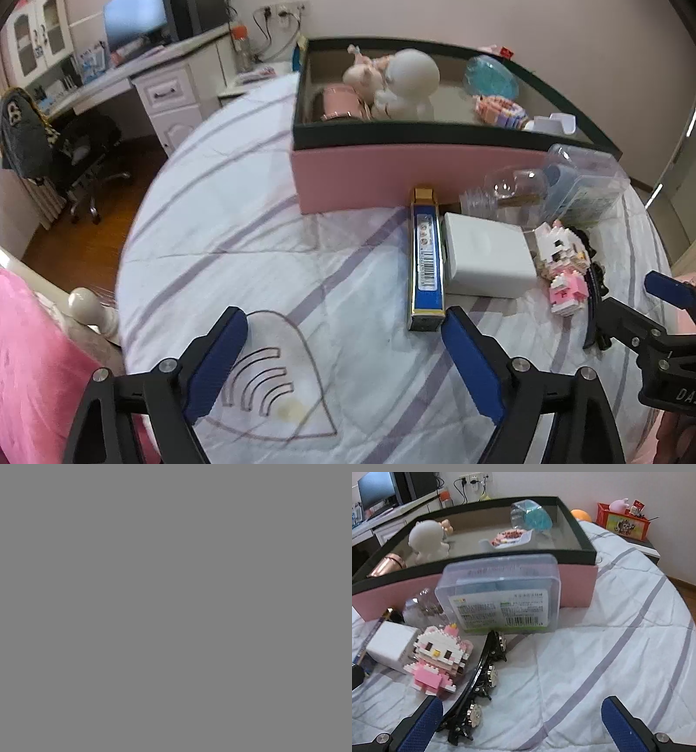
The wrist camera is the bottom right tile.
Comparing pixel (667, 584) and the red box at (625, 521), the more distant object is the red box at (625, 521).
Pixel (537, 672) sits 13.3 cm from the camera.
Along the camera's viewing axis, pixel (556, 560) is 14.4 cm out.
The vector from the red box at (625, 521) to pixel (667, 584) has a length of 103.8 cm.
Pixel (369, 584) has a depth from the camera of 15.4 cm.
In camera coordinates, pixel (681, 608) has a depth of 17.6 cm.
